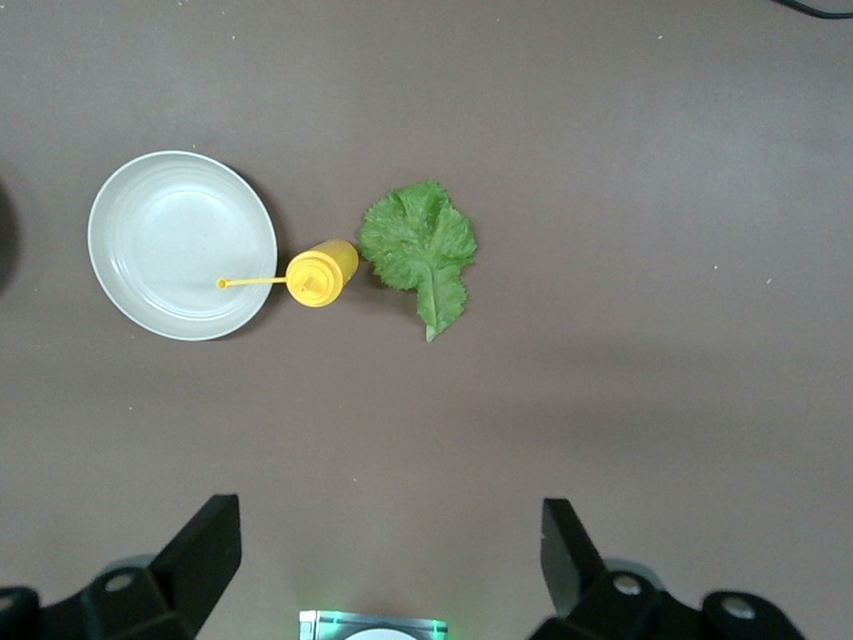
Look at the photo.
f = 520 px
Width-wise, the beige plate near (180, 240) comes in at 0.196 m.
Of the two, the yellow squeeze bottle near (320, 274) and the green lettuce leaf near (419, 246), the farther is the green lettuce leaf.
The green lettuce leaf near (419, 246) lies at a distance from the yellow squeeze bottle near (320, 274) of about 0.161 m.
